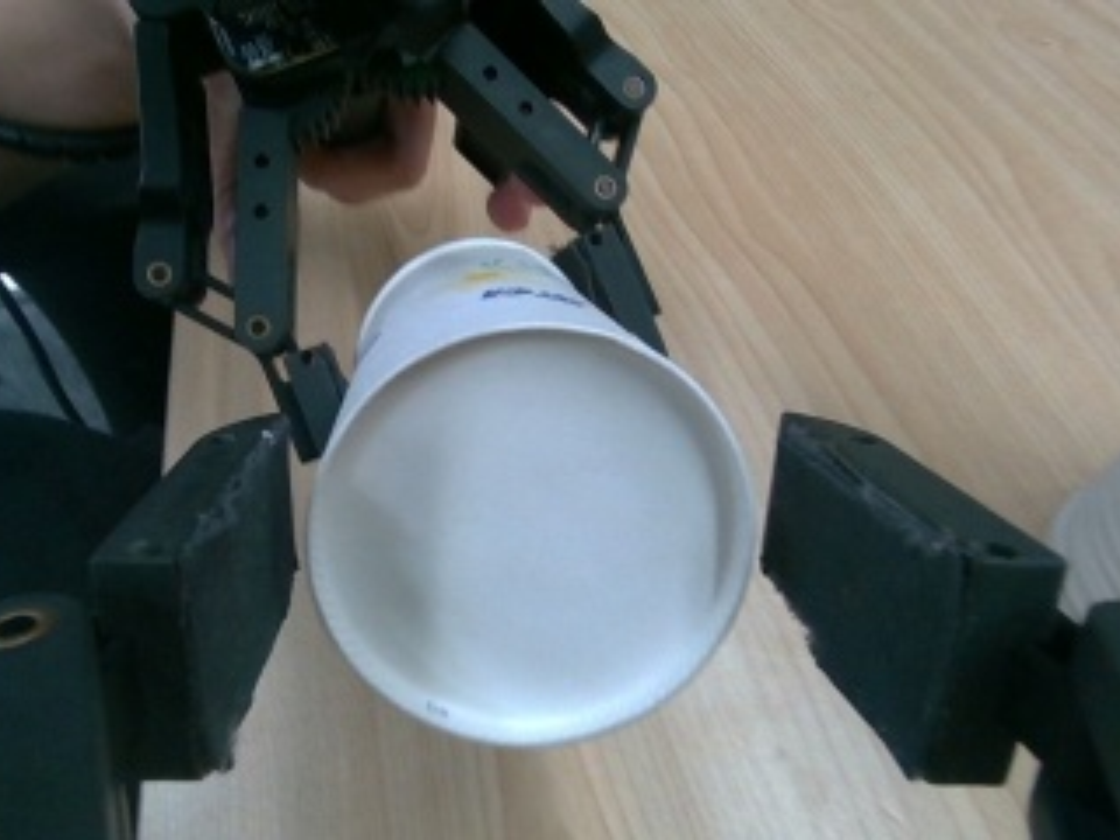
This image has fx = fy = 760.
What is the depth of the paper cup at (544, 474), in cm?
9.7
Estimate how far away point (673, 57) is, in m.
0.37
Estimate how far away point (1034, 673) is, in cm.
6.7
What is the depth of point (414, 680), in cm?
10.0
